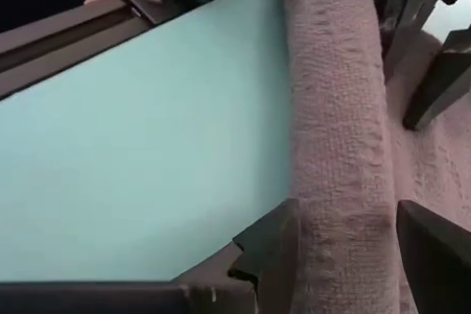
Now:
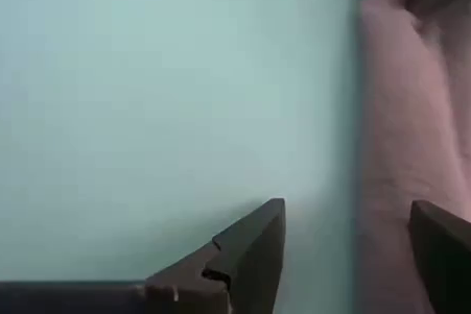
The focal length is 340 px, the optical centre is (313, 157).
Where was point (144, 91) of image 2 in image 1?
[118, 205]
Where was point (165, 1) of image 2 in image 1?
[130, 120]
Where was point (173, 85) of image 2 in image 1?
[144, 193]
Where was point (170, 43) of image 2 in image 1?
[138, 155]
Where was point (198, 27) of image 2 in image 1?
[163, 134]
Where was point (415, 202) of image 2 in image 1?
on the gripper
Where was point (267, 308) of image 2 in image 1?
on the gripper
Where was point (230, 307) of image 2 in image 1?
on the gripper
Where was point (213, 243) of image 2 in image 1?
on the gripper
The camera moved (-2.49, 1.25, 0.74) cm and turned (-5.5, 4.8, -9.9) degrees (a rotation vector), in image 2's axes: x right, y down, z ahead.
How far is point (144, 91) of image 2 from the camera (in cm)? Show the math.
Same point in image 1: (118, 205)
Lens distortion: small
With the camera's turn undone = (118, 205) rotated by (5.5, -4.8, 9.9) degrees = (76, 136)
Disparity in x = 76 − 144 = -68 px
Pixels from centre = 76 − 313 = -237 px
Depth = (focal length × move right − pixels from centre × move ahead) / disparity = (340 × (-2.49) − (-237) × 0.74) / (-68) = (-846.6 − (-175.38)) / (-68) = -671.22 / (-68) = 9.9 cm
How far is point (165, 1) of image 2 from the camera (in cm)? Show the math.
Same point in image 1: (130, 120)
Lens distortion: small
With the camera's turn undone = (130, 120) rotated by (5.5, -4.8, 9.9) degrees = (100, 48)
Disparity in x = 100 − 165 = -65 px
Pixels from centre = 100 − 313 = -213 px
Depth = (focal length × move right − pixels from centre × move ahead) / disparity = (340 × (-2.49) − (-213) × 0.74) / (-65) = (-846.6 − (-157.62)) / (-65) = -688.98 / (-65) = 10.6 cm
